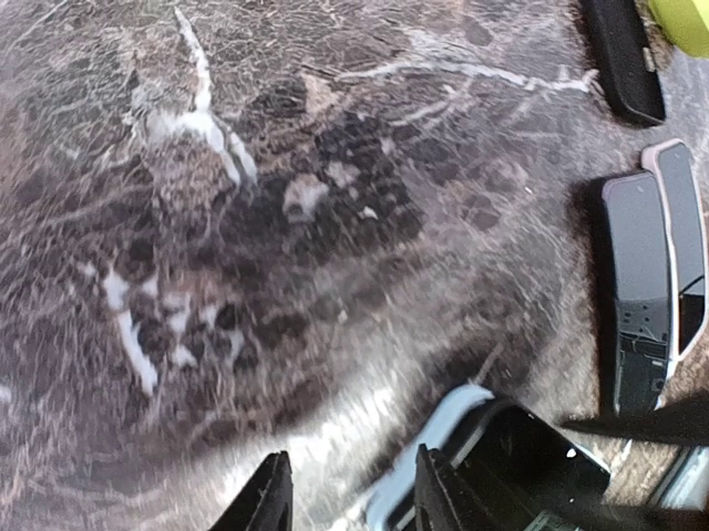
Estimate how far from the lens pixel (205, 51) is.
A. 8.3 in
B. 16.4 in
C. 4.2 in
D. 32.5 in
C
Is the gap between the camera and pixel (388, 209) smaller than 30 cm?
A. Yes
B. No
A
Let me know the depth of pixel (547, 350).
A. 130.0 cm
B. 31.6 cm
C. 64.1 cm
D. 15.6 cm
D
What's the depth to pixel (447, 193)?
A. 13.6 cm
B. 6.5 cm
A
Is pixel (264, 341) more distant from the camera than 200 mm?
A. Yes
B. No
B
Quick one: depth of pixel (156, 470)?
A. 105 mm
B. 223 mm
A
